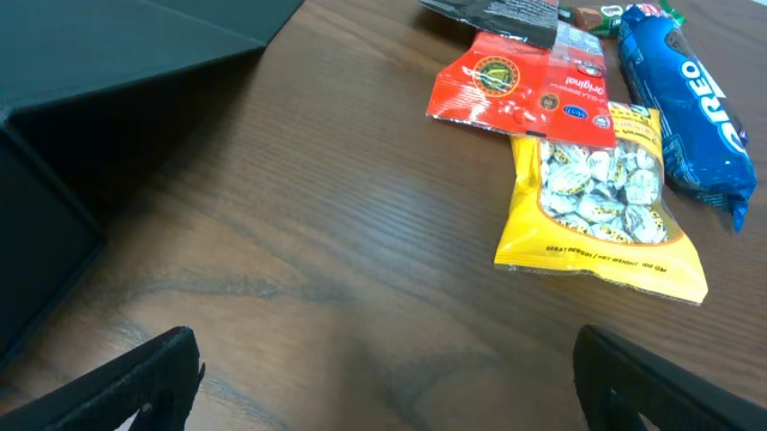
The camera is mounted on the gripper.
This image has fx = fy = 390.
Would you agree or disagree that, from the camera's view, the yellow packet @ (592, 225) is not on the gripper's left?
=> Agree
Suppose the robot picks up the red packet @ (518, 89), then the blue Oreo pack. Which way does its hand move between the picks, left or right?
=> Right
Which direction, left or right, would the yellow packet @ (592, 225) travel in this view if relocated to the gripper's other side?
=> Left
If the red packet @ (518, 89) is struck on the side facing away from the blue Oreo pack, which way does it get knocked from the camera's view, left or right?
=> Right
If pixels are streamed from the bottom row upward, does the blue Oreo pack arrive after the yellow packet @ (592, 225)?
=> Yes
